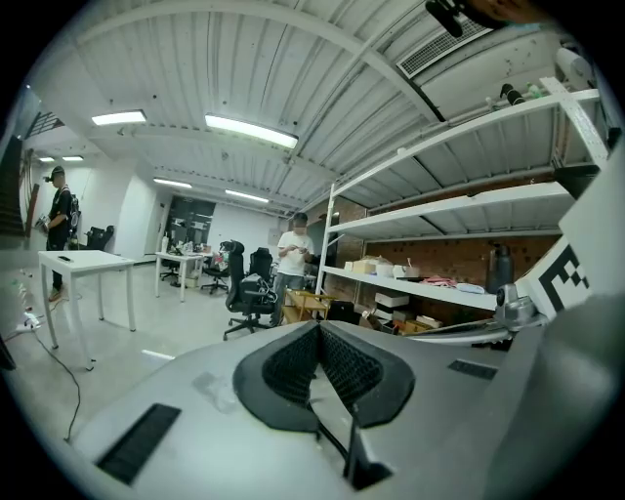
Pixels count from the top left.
Input: Is the spot at x=323, y=133 nearer the camera than the spot at x=285, y=112, or is it the reverse?
Output: the spot at x=285, y=112
Input: What's the distance from my viewpoint to the spot at x=354, y=185?
Output: 130 centimeters
Input: Based on this photo, what's the distance between the spot at x=323, y=133 and the spot at x=354, y=185?
Output: 125 centimeters
Input: From this vantage point, how far off is the spot at x=225, y=229?
Output: 471 centimeters
Input: Straight-line distance, the spot at x=413, y=142 to the spot at x=340, y=234?
Output: 140 centimeters
